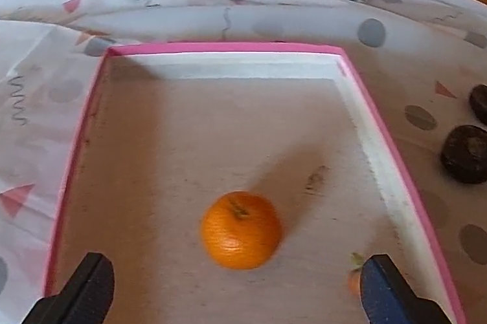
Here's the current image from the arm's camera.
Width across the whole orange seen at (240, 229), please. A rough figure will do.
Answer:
Looks like 4 centimeters.
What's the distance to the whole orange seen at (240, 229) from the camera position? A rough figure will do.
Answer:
Around 18 centimeters.
